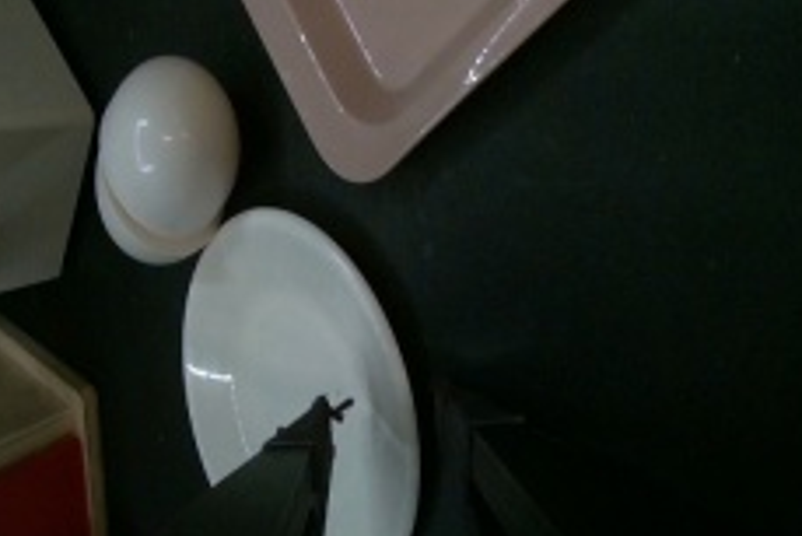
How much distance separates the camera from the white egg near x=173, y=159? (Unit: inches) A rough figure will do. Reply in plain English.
From the viewpoint of this photo, the white egg near x=173, y=159 is 6 in away.
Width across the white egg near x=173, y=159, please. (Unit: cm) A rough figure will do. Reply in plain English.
The true width of the white egg near x=173, y=159 is 4 cm.
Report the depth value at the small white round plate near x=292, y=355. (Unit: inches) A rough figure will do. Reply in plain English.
In this image, the depth of the small white round plate near x=292, y=355 is roughly 7 in.
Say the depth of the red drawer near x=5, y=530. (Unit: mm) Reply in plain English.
The red drawer near x=5, y=530 has a depth from the camera of 235 mm.
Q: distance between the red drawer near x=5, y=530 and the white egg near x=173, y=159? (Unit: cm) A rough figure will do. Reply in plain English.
The vector from the red drawer near x=5, y=530 to the white egg near x=173, y=159 has a length of 17 cm.
